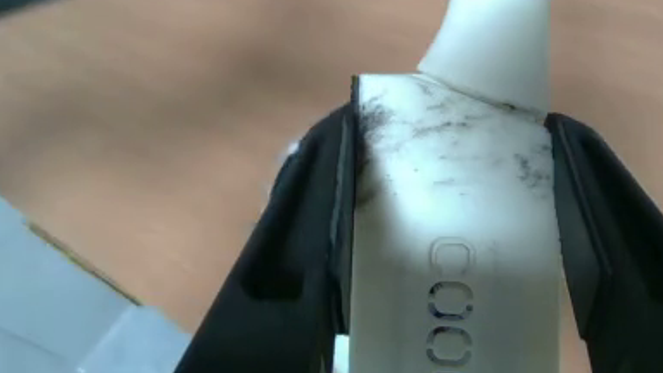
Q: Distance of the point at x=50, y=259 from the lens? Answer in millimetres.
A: Its depth is about 1254mm.
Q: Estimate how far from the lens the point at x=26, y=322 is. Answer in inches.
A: Estimated at 50.6in.
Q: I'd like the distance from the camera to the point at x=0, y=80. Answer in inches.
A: Roughly 30.3in from the viewpoint.
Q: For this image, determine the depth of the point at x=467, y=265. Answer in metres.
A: Maybe 0.114m.
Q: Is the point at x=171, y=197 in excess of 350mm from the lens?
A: yes
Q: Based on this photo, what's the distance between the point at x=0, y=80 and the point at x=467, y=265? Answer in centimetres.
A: I'd say 80.6cm.
